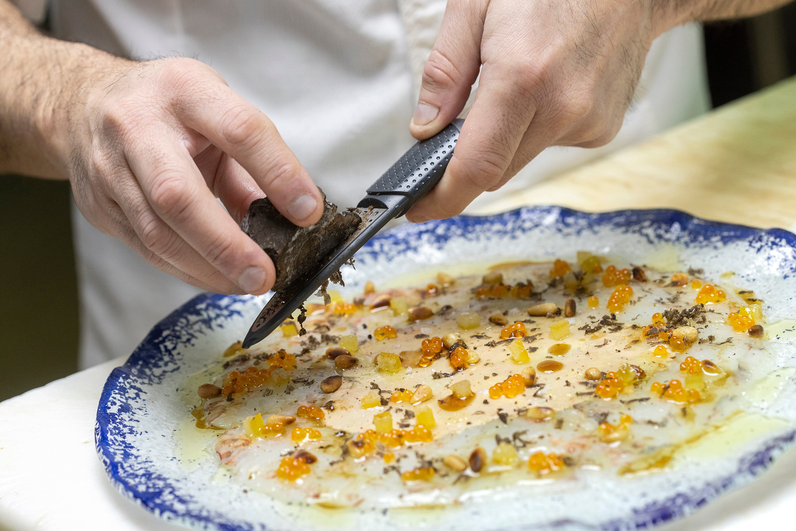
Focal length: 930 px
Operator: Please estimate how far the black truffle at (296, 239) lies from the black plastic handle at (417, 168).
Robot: About 6.5 cm apart.
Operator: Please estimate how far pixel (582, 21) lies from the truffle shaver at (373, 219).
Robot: About 12.1 cm apart.
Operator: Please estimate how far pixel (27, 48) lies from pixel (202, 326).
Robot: About 16.0 cm apart.
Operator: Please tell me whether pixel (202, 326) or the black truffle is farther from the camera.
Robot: Pixel (202, 326), I'd say.
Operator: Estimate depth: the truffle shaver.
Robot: Somewhere near 38.6 cm.
